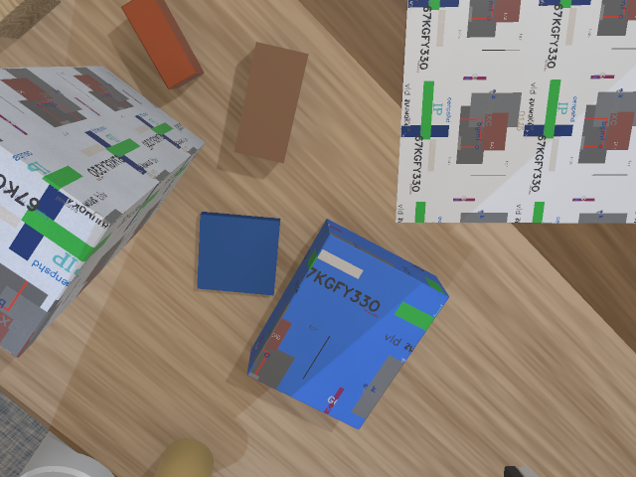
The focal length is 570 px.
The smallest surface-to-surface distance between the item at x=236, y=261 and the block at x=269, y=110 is 4.4 cm.
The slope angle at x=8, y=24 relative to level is 90 degrees.
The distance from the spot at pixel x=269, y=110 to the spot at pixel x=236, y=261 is 11.0 cm.
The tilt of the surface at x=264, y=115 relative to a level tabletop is 0 degrees.
